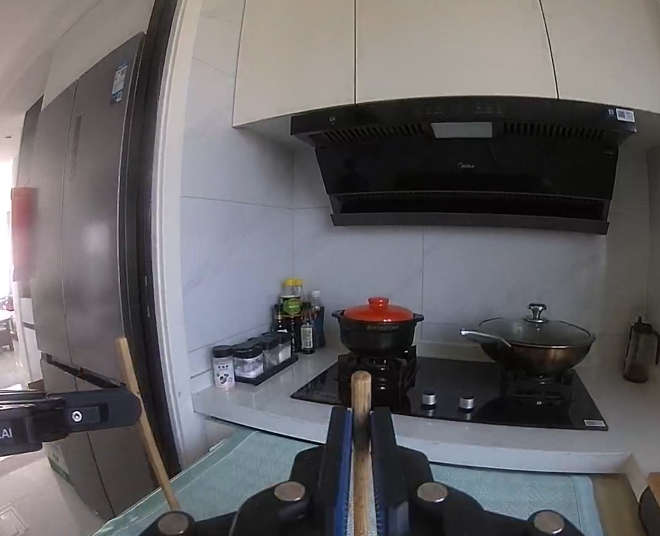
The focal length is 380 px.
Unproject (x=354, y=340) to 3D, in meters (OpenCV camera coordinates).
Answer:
(0.063, 0.189, 0.975)

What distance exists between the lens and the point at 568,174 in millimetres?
865

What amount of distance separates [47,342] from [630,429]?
6.293 ft

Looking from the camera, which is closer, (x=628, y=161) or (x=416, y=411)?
(x=416, y=411)

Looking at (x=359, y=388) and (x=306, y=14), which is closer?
(x=359, y=388)

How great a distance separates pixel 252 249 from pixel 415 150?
0.57m

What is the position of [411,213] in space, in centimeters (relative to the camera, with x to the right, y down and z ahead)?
(24.5, -16.9, 112.8)

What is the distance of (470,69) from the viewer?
30.06 inches

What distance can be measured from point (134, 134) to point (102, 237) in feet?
1.01

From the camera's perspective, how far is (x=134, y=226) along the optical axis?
0.84 metres

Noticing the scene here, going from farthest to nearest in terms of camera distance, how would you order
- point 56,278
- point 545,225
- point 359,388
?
point 56,278
point 545,225
point 359,388

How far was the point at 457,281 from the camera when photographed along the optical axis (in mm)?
1167

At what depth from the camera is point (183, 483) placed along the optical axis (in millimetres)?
591

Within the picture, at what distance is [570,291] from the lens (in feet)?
3.33

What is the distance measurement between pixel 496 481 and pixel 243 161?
1.05 meters

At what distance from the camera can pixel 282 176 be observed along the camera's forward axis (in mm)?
1308

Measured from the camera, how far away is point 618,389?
772 millimetres

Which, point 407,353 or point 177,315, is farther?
point 407,353

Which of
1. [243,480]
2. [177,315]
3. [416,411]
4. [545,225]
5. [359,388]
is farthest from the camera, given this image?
[545,225]

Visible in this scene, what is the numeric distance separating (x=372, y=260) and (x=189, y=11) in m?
0.99

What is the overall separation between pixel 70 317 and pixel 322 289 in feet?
3.02

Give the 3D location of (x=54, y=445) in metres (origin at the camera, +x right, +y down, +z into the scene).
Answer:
(-1.480, 0.856, 1.424)

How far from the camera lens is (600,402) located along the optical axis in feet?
2.33
